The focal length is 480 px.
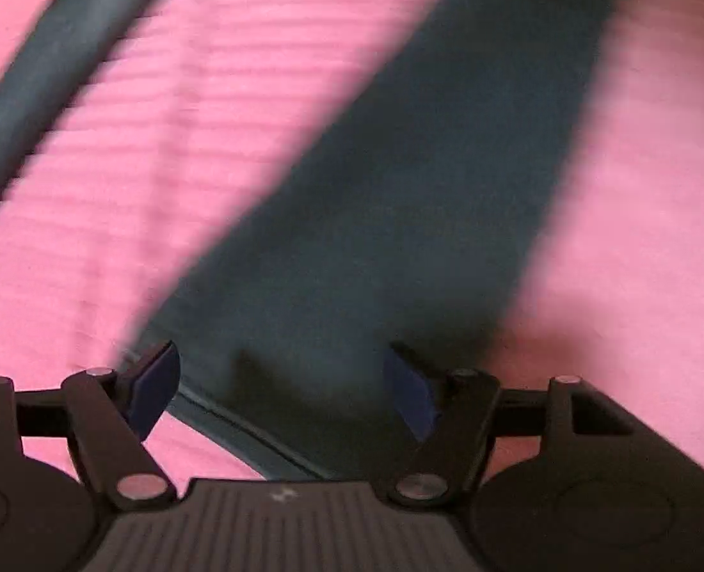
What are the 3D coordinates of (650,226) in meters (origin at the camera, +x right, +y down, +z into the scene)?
(0.099, -0.017, 0.135)

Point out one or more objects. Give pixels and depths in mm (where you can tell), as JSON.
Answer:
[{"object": "dark fabric", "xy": [388, 210], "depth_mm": 156}, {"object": "narrow leg", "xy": [34, 82]}]

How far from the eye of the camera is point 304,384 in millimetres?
154

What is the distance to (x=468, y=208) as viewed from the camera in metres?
0.150

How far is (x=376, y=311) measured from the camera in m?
0.152

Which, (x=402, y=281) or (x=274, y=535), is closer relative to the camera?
(x=274, y=535)

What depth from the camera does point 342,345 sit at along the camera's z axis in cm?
15.3

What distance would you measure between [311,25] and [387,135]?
0.062 metres

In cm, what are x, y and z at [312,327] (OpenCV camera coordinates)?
(-1.3, 1.3, 15.6)

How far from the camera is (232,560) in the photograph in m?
0.050

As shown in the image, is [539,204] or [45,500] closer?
[45,500]

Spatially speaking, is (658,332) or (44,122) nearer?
(658,332)

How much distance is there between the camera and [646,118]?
0.460ft

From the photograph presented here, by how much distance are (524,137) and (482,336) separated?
2.66 inches

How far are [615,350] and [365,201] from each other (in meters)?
0.095

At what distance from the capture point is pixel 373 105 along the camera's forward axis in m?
0.162

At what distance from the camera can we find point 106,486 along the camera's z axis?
0.197ft

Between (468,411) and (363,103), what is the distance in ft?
0.383
